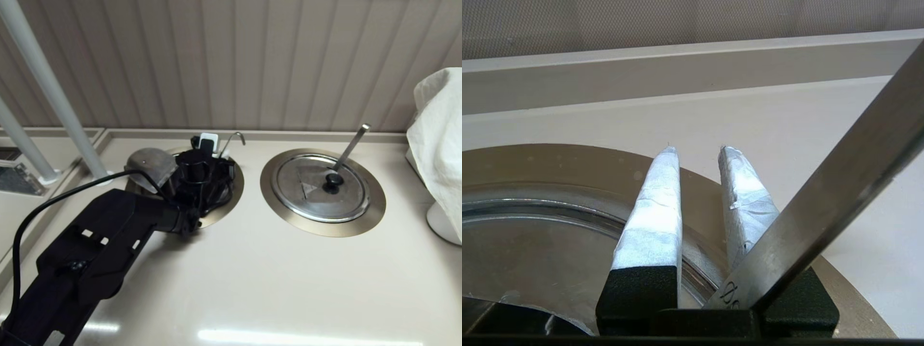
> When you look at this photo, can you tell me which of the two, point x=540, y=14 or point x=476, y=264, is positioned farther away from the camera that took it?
point x=540, y=14
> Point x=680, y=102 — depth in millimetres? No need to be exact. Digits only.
206
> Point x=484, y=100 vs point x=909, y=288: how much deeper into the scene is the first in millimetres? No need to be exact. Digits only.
57
